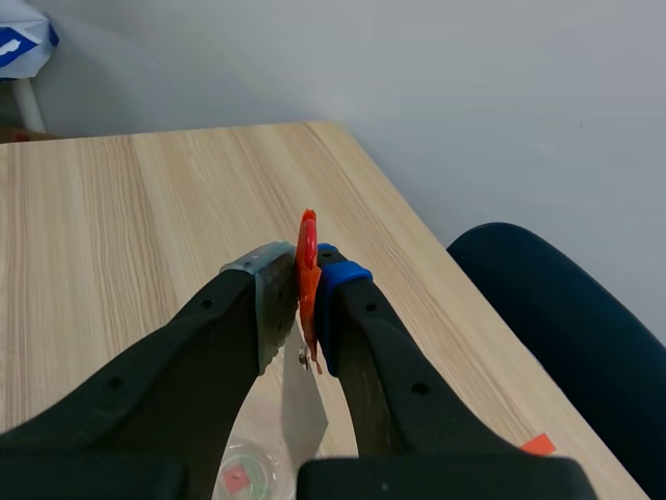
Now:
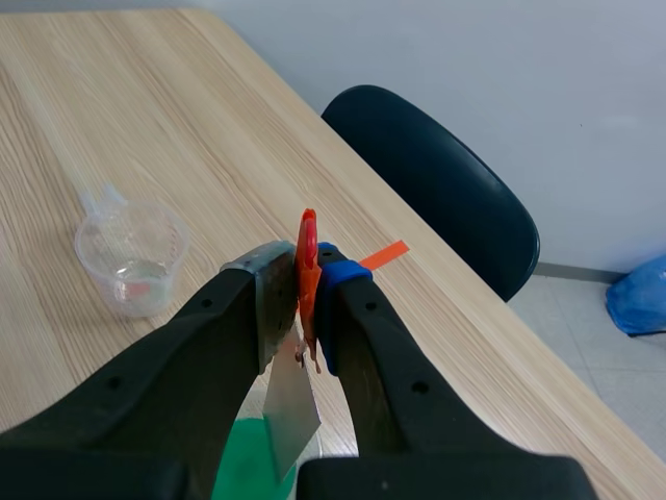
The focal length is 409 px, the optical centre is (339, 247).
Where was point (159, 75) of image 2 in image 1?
[284, 197]
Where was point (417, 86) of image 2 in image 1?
[550, 205]
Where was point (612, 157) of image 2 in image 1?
out of view
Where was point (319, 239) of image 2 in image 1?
hidden
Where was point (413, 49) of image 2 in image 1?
[550, 168]
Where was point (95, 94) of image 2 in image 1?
[220, 219]
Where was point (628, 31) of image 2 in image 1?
out of view
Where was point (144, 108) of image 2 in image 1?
[265, 237]
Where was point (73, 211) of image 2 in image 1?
hidden
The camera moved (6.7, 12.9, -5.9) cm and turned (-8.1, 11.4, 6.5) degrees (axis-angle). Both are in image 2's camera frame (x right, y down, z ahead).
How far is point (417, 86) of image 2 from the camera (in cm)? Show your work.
In image 1: (550, 205)
Lens distortion: small
With the camera's turn undone = (550, 205) rotated by (8.1, -11.4, -6.5) degrees = (451, 133)
Disparity in y = 133 - 86 = 47 px
Pixels from centre = 133 - 247 = -114 px
Depth = (focal length * move down - pixels from centre * move ahead) / disparity = (409 * 12.9 - (-114) * (-5.9)) / 47 = (5276.1 - 672.6) / 47 = 4603.5 / 47 = 97.9 cm
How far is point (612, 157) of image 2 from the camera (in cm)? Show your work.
In image 1: out of view, so can't triangulate
Depth ≈ 120.0 cm
